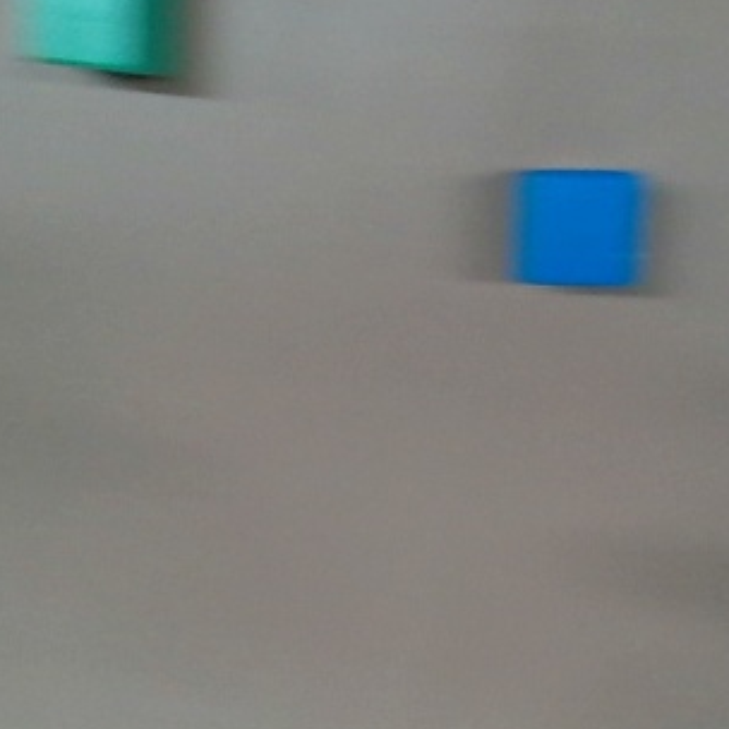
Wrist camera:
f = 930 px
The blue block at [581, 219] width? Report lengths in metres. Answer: around 0.057 m
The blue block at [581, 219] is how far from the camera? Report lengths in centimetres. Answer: around 41.2 cm
